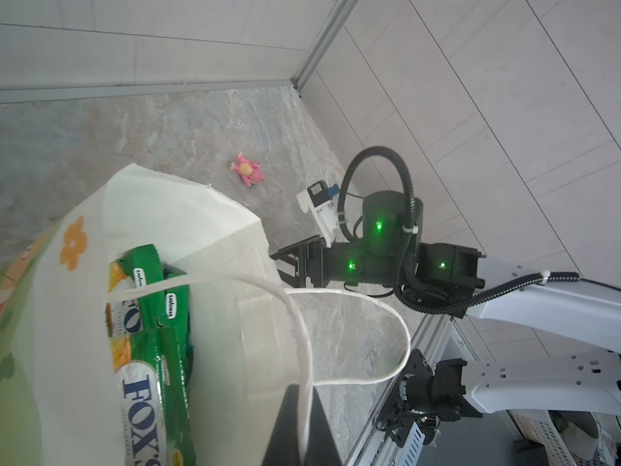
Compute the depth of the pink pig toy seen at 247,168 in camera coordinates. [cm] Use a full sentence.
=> From the lens, the pink pig toy seen at 247,168 is about 50.6 centimetres away.
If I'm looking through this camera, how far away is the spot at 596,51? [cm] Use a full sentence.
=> The range from the camera to the spot at 596,51 is 46.3 centimetres.
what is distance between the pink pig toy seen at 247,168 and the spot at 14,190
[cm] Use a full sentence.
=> A string stretched from the pink pig toy seen at 247,168 to the spot at 14,190 would measure 31.9 centimetres.
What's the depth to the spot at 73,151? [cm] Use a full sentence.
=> The spot at 73,151 is at a depth of 36.4 centimetres.
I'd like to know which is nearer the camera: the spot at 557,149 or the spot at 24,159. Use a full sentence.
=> Comparing how far the spot at 557,149 and the spot at 24,159 are from the camera, the nearer is the spot at 24,159.
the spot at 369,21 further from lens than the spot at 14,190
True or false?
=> True
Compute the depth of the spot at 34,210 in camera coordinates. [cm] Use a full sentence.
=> The range from the camera to the spot at 34,210 is 31.4 centimetres.
